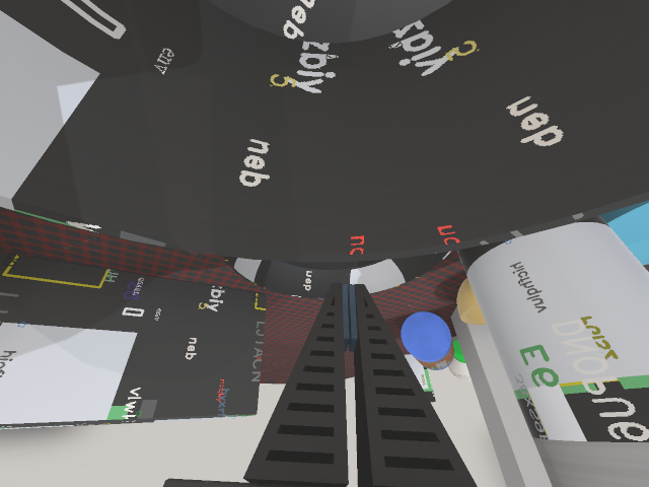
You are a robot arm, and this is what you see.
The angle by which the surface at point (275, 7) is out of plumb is 90°.
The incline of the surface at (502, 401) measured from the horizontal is 90°.
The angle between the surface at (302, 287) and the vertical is 16°.
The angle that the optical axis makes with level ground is 34°.
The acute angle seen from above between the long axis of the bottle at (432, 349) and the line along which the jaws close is 64°.
